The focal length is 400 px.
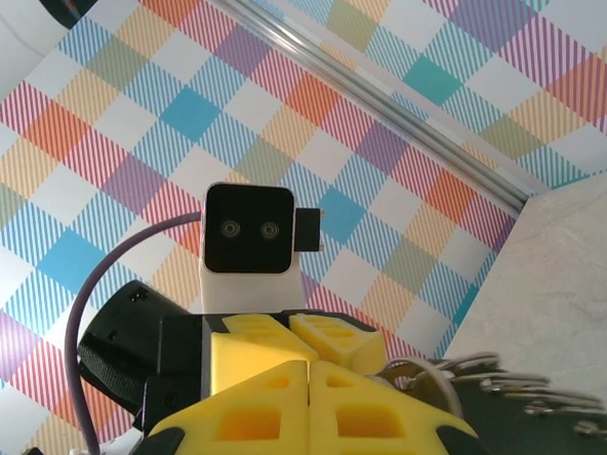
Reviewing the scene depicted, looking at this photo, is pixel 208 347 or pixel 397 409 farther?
pixel 208 347

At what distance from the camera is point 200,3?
827 mm

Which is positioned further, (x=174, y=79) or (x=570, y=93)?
(x=174, y=79)

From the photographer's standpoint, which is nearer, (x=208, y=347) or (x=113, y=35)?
(x=208, y=347)

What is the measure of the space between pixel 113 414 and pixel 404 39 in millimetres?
806

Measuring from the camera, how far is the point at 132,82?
2.565ft

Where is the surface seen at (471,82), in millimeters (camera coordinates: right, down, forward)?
(278, -241, 668)

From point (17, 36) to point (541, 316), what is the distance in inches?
98.16

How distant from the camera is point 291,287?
193 millimetres

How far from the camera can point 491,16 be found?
0.55m

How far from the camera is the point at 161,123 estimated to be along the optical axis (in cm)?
77.7

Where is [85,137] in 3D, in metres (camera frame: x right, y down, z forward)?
(-0.409, -0.169, 0.752)

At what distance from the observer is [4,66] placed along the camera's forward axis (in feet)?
6.52

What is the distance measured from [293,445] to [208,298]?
0.434 feet

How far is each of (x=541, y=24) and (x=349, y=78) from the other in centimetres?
37.9

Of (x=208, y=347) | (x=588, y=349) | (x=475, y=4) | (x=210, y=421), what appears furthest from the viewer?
(x=475, y=4)

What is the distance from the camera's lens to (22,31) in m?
1.98

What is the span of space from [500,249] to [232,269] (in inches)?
31.32

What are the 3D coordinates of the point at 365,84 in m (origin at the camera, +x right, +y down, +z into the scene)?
(0.127, -0.293, 0.826)

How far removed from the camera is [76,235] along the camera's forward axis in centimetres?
72.0

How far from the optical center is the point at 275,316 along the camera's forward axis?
17.6 cm

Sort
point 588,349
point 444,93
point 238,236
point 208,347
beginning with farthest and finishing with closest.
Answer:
1. point 444,93
2. point 588,349
3. point 238,236
4. point 208,347

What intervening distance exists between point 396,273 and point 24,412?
698mm
